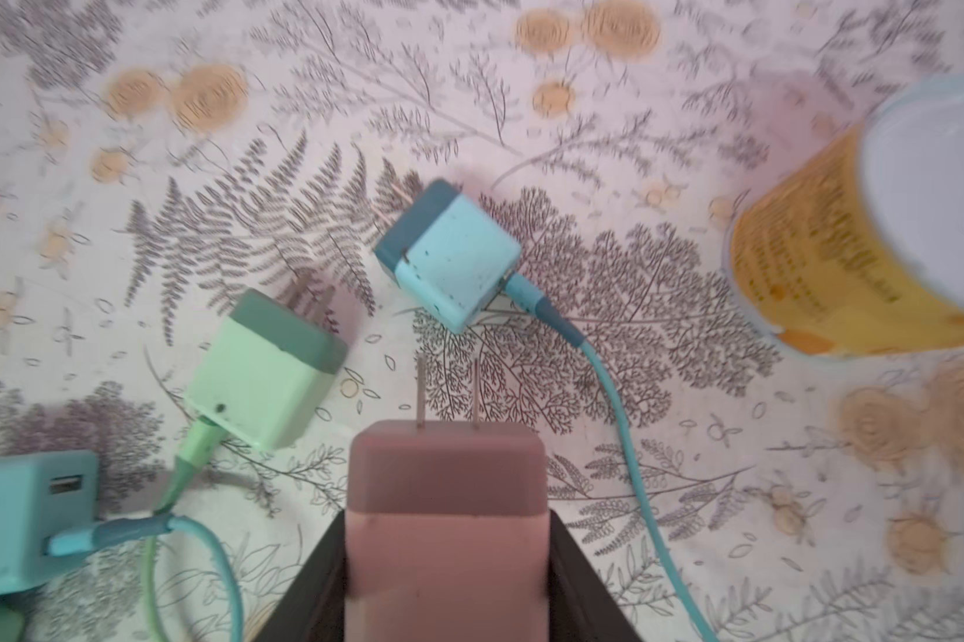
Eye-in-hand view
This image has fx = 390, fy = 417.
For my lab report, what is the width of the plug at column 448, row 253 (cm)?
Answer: 4.6cm.
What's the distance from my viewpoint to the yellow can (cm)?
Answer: 11.5cm.
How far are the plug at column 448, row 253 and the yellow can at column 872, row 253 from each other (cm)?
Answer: 12.9cm.
